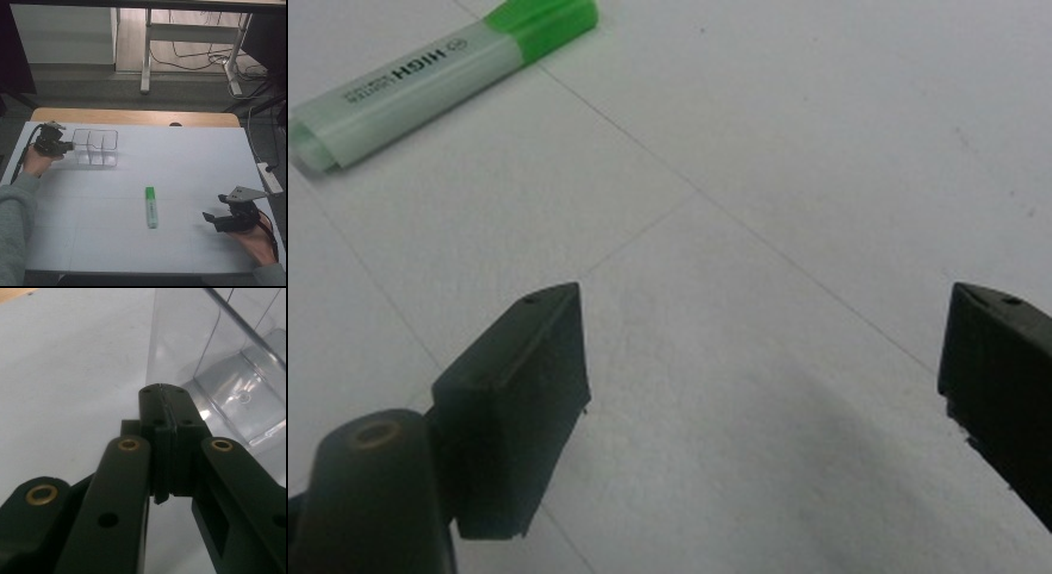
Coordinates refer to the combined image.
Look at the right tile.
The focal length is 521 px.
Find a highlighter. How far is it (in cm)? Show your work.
Position in the image: (437, 80)
Edges: (427, 46), (455, 103)
Size in the image = sqrt((455 - 427)**2 + (103 - 46)**2) = 64 px
Physical size ~ 2.3 cm
Depth = focal length * physical size / size in the image = 521 * 2.3 / 64 = 18.7 cm
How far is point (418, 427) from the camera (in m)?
0.06
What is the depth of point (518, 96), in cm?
19.5
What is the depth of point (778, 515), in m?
0.12
